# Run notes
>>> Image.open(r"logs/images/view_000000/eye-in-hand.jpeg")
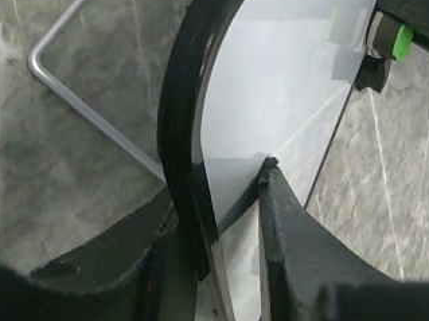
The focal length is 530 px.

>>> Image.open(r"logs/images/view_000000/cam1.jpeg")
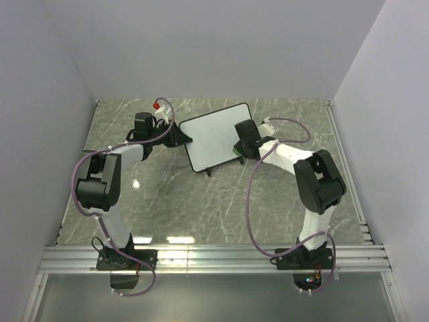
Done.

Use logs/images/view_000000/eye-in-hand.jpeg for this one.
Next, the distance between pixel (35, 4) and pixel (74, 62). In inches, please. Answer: 1.1 inches
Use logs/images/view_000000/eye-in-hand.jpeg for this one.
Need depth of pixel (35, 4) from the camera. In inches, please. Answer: 8.8 inches
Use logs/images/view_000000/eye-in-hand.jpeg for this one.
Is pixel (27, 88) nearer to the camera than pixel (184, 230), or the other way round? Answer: pixel (184, 230)
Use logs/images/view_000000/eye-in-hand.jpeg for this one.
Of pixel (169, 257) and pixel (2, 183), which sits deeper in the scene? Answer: pixel (2, 183)
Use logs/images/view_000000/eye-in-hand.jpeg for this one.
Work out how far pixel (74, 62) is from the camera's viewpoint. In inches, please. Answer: 9.2 inches
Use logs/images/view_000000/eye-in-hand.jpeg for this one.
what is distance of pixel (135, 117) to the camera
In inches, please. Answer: 9.9 inches
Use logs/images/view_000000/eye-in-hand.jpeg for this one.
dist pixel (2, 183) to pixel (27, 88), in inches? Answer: 1.6 inches
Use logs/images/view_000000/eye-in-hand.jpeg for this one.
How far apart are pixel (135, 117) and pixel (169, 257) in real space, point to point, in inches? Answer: 6.8 inches
